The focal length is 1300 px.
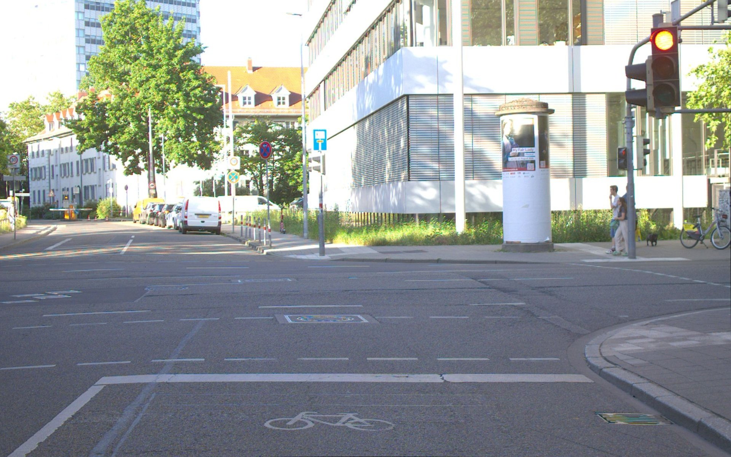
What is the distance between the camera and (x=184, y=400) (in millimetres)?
10241

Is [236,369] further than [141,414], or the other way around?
[236,369]

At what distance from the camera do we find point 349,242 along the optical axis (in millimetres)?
43320

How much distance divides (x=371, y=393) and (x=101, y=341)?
16.6 feet

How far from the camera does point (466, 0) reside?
4306 cm

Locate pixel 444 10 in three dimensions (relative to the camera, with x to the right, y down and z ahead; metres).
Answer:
(3.00, -7.78, 47.96)

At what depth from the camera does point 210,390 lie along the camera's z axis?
10688mm

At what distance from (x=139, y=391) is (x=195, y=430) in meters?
2.05

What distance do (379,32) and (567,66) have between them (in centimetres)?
1315

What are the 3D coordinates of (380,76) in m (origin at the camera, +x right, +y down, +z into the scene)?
(0.78, -6.39, 57.04)

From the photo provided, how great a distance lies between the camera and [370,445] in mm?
8377

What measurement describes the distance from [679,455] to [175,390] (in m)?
4.29

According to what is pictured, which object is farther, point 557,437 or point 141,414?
point 141,414

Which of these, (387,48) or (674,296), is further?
(387,48)

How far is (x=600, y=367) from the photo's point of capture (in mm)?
12496

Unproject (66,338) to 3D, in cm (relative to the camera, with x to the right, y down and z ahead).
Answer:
(-344, 133, 1514)

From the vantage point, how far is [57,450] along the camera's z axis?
27.1 ft

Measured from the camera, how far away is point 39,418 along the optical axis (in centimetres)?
946

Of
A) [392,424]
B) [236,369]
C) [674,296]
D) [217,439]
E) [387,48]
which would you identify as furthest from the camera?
[387,48]

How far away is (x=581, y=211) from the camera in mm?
41237

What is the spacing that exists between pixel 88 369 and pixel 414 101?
36622 mm

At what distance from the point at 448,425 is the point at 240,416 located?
4.91ft

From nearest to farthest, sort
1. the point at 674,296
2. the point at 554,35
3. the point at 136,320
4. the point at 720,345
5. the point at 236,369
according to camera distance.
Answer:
the point at 236,369 → the point at 720,345 → the point at 136,320 → the point at 674,296 → the point at 554,35
